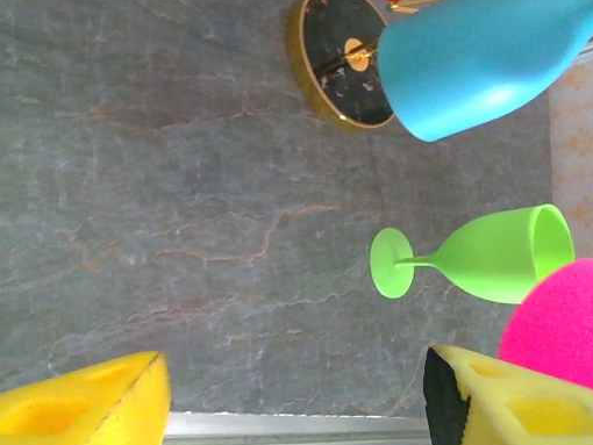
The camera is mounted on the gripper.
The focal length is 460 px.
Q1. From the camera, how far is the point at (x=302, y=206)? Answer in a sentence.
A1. Measured from the camera, the point at (x=302, y=206) is 16.5 in away.

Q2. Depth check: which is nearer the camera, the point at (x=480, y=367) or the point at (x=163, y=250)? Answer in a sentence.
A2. From the camera's viewpoint, the closer of the point at (x=480, y=367) and the point at (x=163, y=250) is the point at (x=480, y=367).

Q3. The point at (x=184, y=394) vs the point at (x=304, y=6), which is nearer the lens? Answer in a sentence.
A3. Of the point at (x=184, y=394) and the point at (x=304, y=6), the lower depth value goes to the point at (x=184, y=394).

